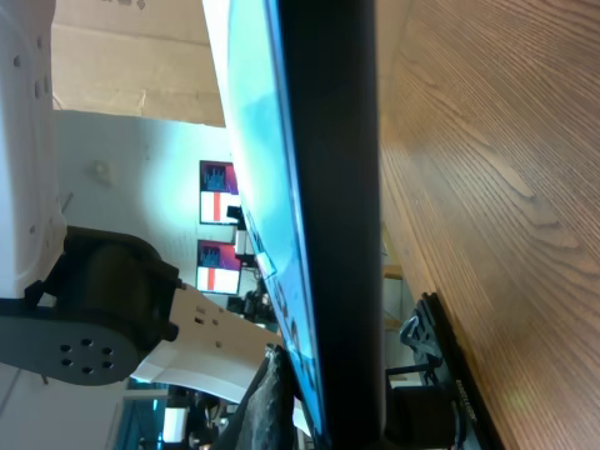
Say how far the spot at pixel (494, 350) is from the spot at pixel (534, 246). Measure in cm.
Approximately 11.9 centimeters.
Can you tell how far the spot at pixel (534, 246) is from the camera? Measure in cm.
About 36.3 centimeters from the camera.
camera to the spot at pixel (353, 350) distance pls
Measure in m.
The spot at pixel (353, 350) sits about 0.055 meters away.
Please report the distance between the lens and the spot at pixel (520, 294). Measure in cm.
Somewhere near 37.7 centimeters.
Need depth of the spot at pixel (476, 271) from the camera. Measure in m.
0.447 meters, roughly.
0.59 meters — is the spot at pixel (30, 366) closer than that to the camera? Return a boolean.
true
